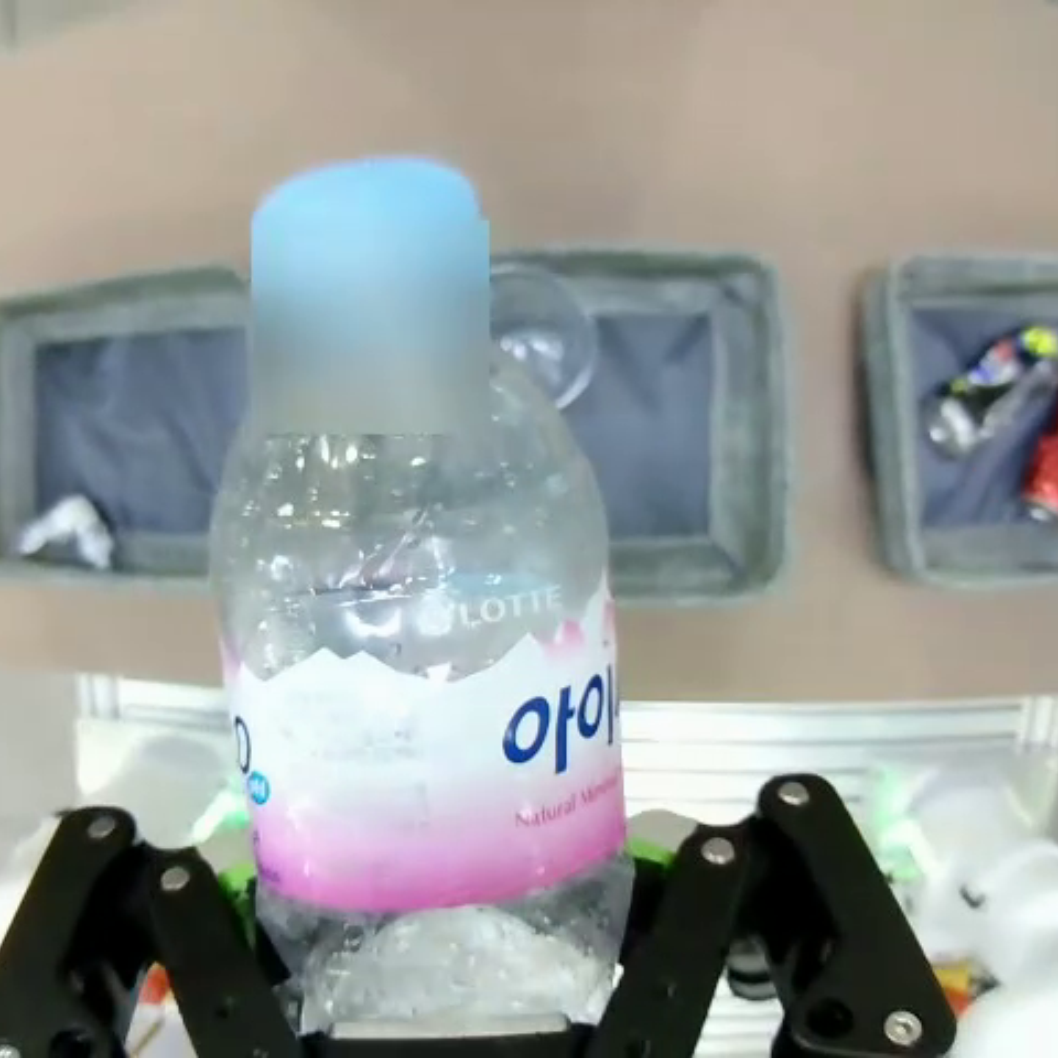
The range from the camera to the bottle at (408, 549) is 10.0 centimetres.
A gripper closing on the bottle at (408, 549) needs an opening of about 5.4 centimetres.
